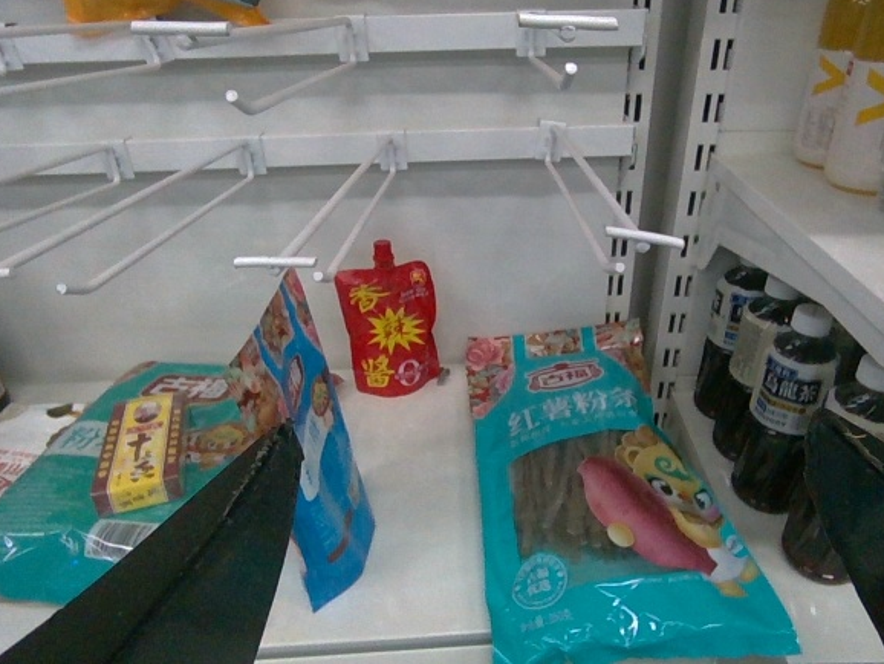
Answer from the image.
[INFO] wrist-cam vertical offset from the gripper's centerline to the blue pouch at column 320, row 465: down by 25 cm
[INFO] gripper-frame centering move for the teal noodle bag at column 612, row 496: right by 9 cm, down by 30 cm
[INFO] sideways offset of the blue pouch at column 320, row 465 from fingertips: left by 13 cm
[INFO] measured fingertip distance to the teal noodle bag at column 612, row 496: 41 cm
